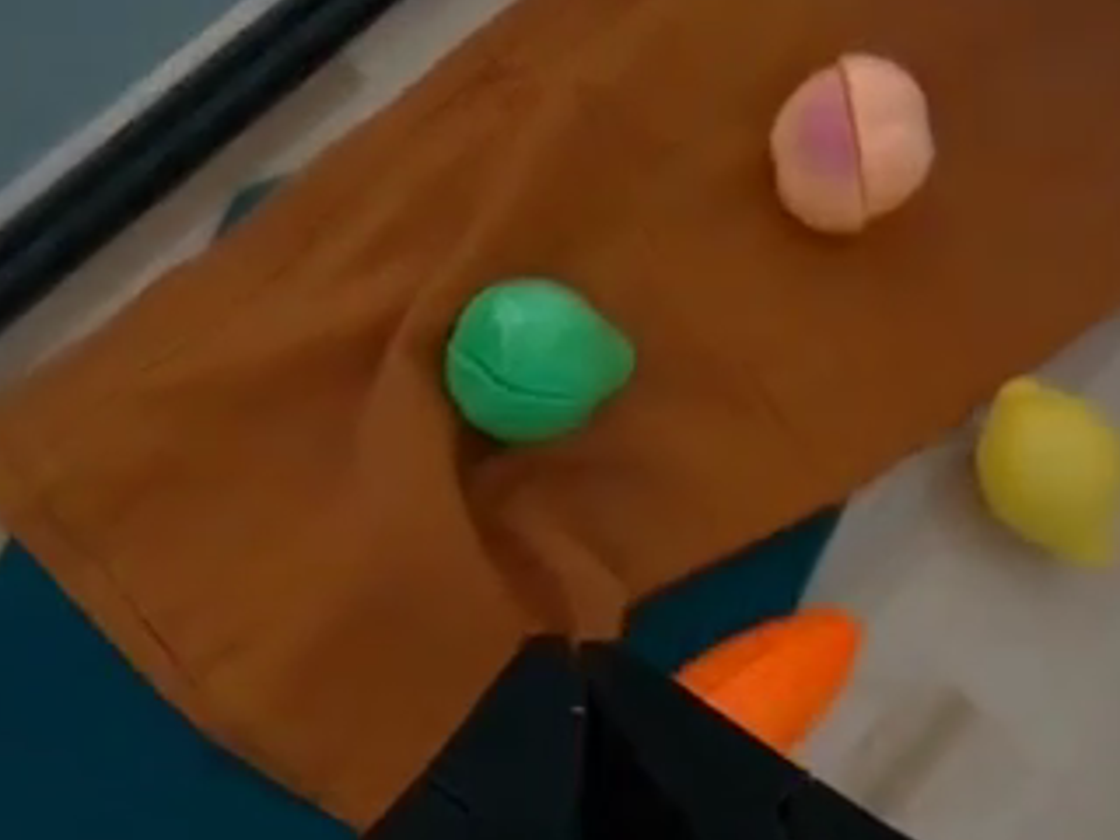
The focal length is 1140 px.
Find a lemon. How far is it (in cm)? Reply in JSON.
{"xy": [1048, 449], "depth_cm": 34.7}
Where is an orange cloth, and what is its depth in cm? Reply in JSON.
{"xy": [316, 551], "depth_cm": 35.0}
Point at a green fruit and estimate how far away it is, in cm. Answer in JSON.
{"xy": [533, 351], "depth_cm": 33.8}
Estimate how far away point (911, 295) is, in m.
0.391
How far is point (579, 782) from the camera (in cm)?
7.7
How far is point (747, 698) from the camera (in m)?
0.323
